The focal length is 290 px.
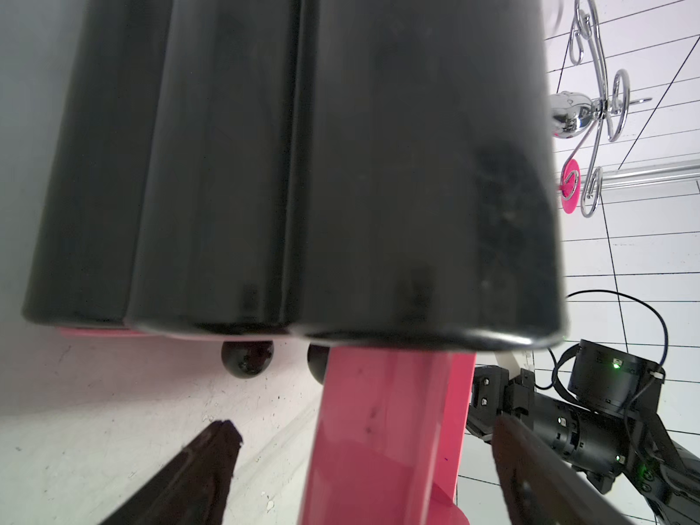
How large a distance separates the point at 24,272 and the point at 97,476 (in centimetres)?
9.2

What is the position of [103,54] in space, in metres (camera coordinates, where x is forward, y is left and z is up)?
(0.102, 0.085, 0.067)

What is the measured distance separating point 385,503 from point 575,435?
30.8 cm

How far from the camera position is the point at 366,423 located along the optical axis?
0.067m

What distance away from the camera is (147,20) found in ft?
0.332

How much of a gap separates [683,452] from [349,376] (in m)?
0.371

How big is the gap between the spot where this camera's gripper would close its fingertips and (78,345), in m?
0.128

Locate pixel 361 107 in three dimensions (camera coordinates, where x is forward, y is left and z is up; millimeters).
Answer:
(66, -3, 32)

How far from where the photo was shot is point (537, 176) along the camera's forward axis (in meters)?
0.060

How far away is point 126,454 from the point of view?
14.8 cm

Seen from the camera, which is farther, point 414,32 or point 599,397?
point 599,397

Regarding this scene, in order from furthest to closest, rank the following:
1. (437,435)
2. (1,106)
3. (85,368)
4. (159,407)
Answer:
(159,407) > (85,368) > (1,106) > (437,435)

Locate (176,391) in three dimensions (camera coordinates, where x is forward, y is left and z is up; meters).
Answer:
(0.173, 0.102, -0.071)

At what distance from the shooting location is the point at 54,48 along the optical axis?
12.6 cm

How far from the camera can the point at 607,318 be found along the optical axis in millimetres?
627

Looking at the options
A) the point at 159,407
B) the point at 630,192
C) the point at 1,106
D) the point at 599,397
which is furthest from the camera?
the point at 630,192

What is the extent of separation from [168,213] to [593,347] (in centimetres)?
36.4

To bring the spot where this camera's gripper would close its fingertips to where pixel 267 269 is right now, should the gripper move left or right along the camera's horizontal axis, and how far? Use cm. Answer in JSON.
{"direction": "left", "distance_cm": 2.1}

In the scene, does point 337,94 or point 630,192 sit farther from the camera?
point 630,192

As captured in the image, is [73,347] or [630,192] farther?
[630,192]

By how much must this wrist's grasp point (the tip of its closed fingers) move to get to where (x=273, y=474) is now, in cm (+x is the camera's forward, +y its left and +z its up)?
(15.5, 6.6, -11.8)

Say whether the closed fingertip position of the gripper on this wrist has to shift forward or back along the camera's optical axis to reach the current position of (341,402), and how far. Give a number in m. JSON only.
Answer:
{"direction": "back", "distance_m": 0.025}

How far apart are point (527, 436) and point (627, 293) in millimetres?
770

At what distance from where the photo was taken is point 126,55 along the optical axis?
0.100 m

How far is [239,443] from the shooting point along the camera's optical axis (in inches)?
3.92

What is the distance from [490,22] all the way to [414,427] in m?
0.084

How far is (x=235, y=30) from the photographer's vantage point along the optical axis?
81 millimetres
